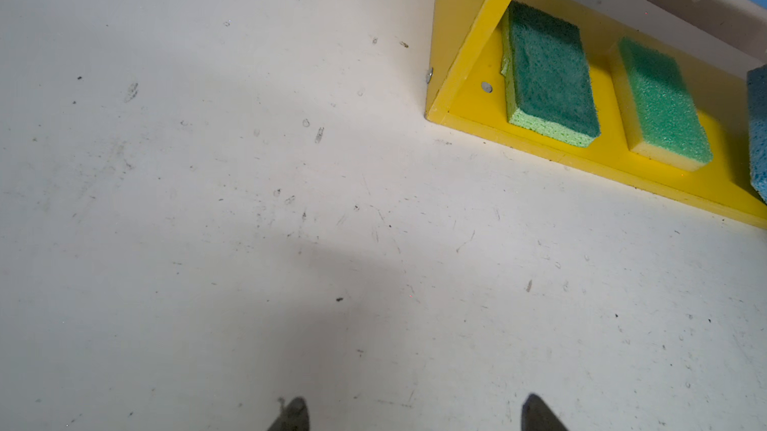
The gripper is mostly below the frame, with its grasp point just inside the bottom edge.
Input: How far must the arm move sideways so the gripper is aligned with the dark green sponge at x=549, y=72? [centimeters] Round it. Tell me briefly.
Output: 10 cm right, more or less.
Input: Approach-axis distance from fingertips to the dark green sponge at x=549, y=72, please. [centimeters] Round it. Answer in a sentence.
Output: I'd say 22 cm.
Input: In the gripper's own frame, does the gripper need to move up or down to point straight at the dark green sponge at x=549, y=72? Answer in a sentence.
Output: You'd move up.
